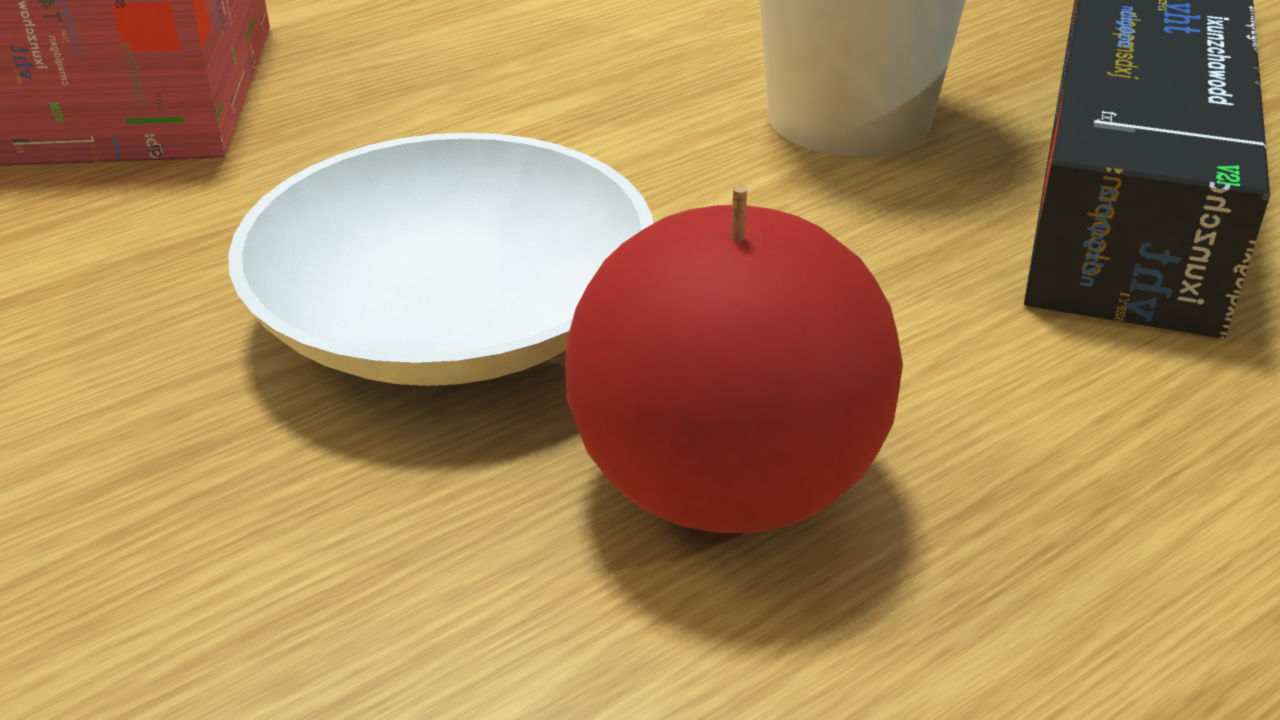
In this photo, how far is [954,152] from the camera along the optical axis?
39.4 centimetres

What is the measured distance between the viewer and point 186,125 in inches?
15.20

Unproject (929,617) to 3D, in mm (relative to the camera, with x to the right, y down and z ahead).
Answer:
(54, 48, 255)

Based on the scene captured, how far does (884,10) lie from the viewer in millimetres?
360

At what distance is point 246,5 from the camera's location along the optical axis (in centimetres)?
42.9

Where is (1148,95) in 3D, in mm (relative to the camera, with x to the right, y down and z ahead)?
(123, -64, 334)

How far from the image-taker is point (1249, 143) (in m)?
0.32

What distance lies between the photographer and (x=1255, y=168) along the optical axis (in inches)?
12.05

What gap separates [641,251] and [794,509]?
55mm

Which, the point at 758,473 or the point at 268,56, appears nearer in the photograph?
the point at 758,473

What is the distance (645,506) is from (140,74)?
0.21 meters

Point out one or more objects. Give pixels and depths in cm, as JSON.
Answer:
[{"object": "bowl", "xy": [433, 255], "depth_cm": 34.6}]

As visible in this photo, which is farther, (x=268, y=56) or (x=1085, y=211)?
(x=268, y=56)

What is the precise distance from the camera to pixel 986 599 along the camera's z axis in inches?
10.19

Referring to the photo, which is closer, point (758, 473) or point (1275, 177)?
point (758, 473)

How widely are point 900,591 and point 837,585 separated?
12mm

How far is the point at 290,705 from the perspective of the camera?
240 millimetres

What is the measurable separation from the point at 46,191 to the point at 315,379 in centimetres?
12.3
